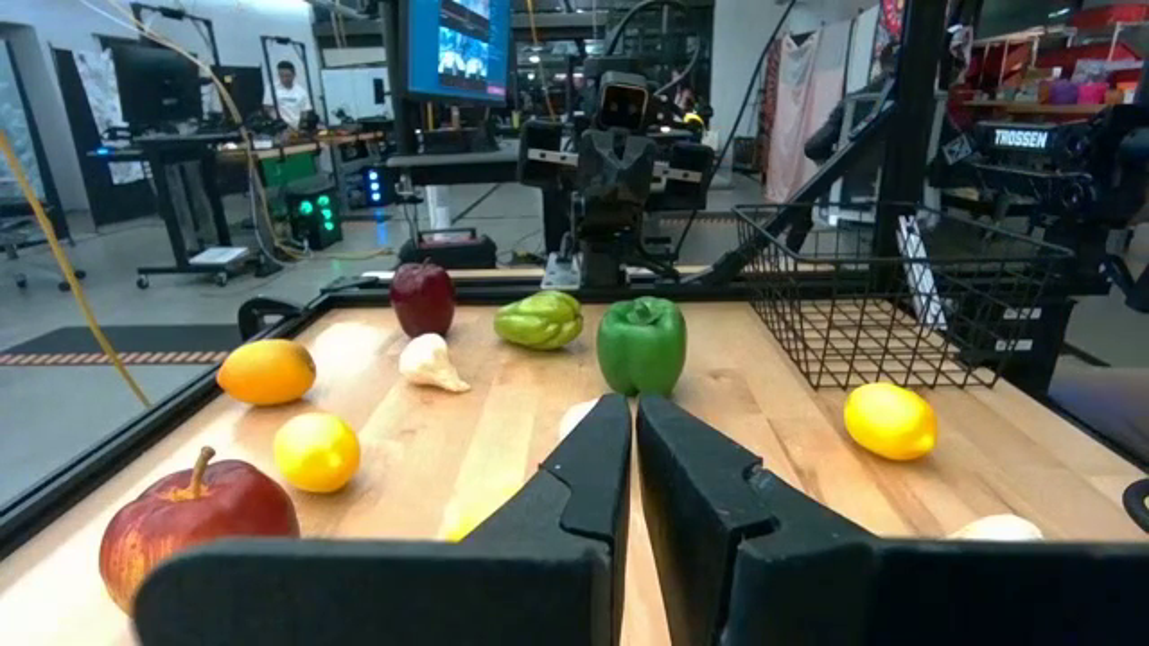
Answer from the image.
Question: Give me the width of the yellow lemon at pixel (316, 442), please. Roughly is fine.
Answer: 6 cm.

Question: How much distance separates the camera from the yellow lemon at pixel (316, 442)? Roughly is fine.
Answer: 38 cm.

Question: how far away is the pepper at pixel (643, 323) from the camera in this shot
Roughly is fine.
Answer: 49 cm.

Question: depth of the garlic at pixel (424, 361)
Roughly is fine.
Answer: 53 cm.

